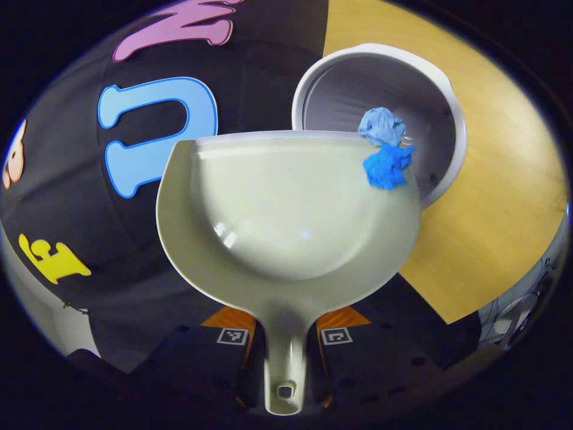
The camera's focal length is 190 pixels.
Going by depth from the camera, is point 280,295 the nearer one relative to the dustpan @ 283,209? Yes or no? Yes.
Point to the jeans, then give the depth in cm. I can't spot any jeans.
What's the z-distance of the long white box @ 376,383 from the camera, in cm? There isn't a long white box in this view.
